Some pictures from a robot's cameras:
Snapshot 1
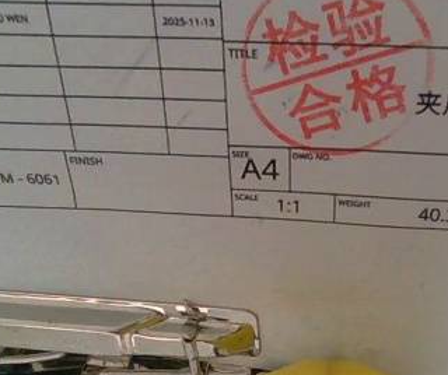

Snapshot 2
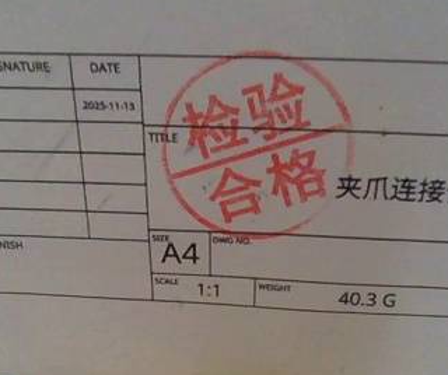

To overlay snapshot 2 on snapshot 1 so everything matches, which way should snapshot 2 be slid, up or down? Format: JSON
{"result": "up"}
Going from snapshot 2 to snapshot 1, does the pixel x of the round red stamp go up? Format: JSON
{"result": "yes"}
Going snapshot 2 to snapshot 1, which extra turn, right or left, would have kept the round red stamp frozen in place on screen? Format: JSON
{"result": "right"}
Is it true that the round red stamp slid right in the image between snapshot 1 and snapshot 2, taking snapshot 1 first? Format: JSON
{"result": "no"}
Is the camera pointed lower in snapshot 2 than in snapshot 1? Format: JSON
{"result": "no"}
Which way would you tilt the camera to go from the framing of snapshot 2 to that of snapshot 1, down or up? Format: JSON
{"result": "down"}
